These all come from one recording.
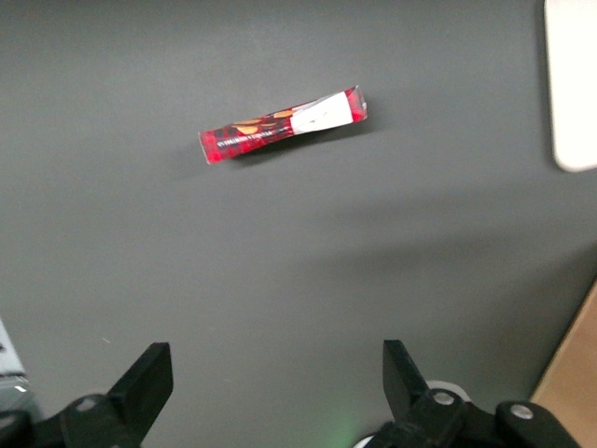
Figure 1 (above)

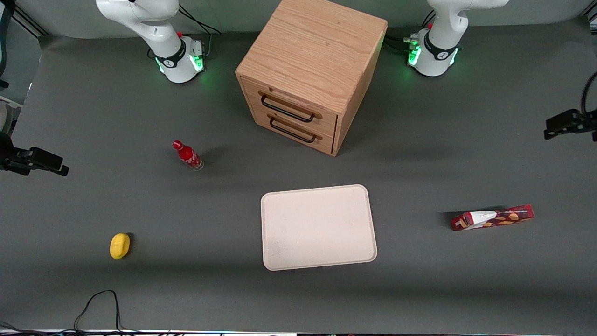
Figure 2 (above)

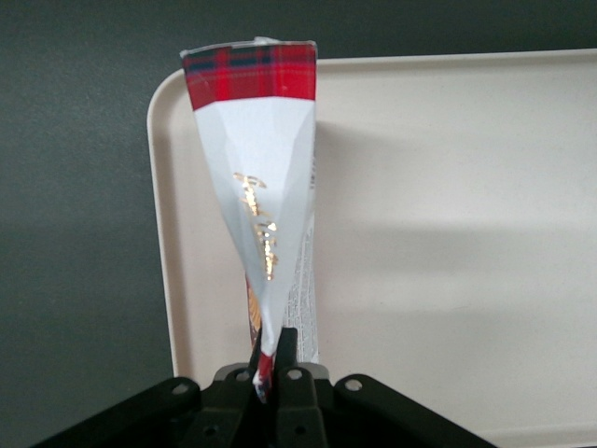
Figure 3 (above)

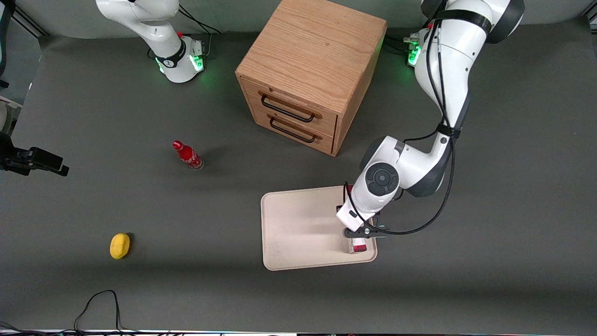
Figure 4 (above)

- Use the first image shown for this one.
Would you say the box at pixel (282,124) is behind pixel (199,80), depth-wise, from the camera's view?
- no
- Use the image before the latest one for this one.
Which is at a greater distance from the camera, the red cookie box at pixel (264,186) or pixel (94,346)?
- pixel (94,346)
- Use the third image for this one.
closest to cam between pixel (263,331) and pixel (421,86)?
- pixel (263,331)
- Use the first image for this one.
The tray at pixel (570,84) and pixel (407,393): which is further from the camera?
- the tray at pixel (570,84)
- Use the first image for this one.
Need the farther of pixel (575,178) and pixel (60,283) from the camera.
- pixel (60,283)
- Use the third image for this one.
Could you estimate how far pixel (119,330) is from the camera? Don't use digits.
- twenty-four centimetres
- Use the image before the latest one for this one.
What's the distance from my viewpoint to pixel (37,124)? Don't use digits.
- twenty-two centimetres
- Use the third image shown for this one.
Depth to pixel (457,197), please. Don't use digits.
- twenty-four centimetres
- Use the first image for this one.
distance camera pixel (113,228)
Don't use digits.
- sixty-one centimetres
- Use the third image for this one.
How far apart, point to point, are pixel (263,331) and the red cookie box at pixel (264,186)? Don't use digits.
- five centimetres
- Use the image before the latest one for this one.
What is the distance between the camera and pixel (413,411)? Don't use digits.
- ten centimetres
